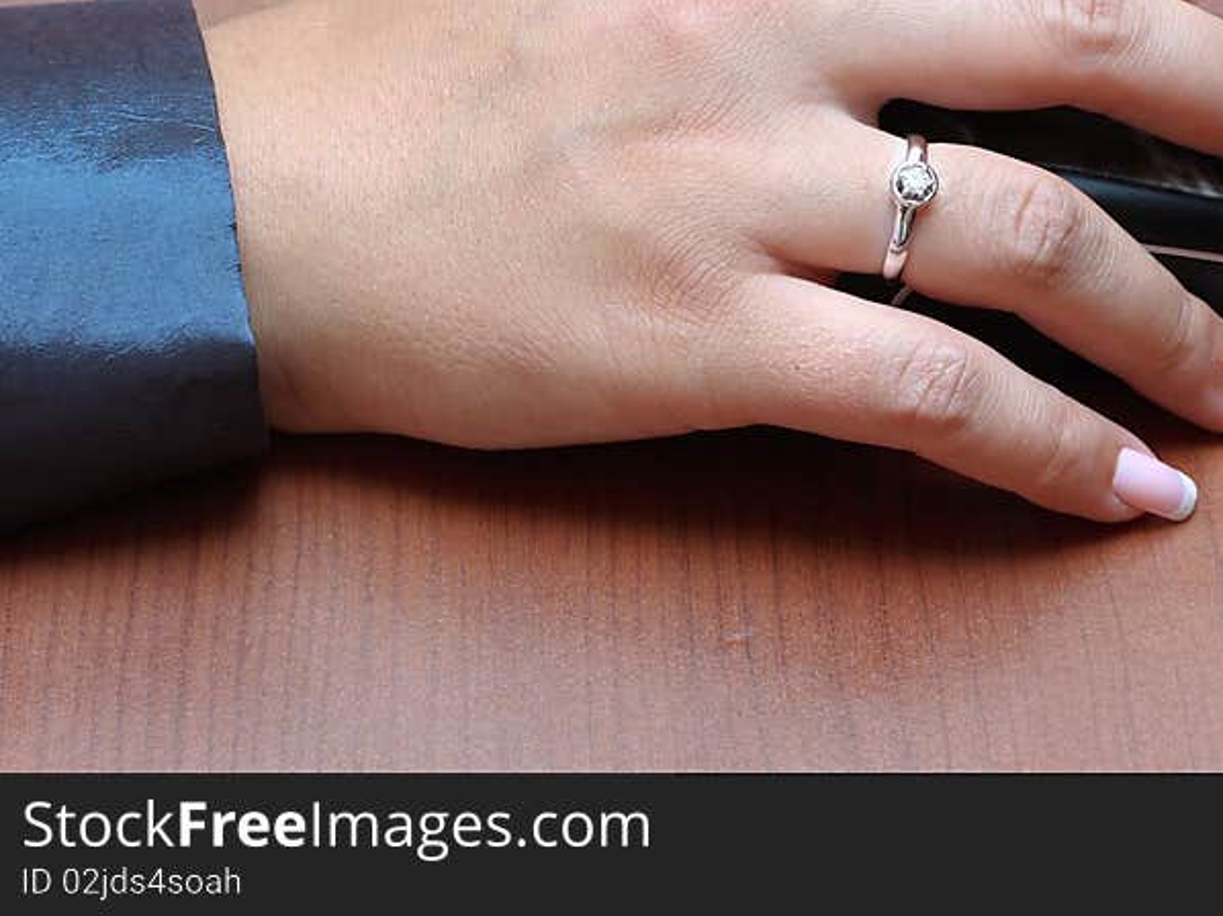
(1) the camera and the silver ring more than 900 millimeters apart?
Solution: no
(2) the camera and the computer mouse located at <1199, 217> more than 200 millimeters apart?
Solution: yes
(3) the camera and the spot at pixel <794, 117> more than 200 millimeters apart?
Solution: yes
(4) the camera and the spot at pixel <260, 585> more than 190 millimeters apart?
Solution: yes
(5) the camera and the spot at pixel <720, 121> more than 300 millimeters apart?
Solution: yes
(6) the camera and the spot at pixel <146, 78> more than 300 millimeters apart?
Solution: yes
